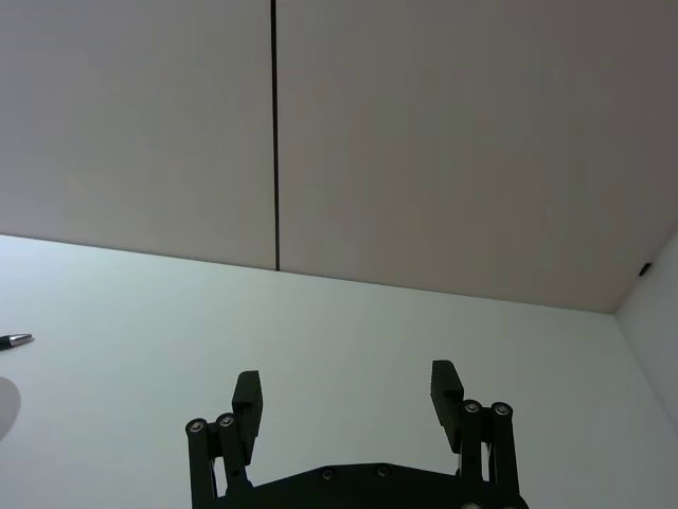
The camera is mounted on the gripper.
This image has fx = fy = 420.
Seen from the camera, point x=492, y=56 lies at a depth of 330 millimeters.
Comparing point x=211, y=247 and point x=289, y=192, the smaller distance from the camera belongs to point x=289, y=192.
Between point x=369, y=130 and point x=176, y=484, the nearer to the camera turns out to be point x=176, y=484.
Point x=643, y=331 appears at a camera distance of 441 millimeters.
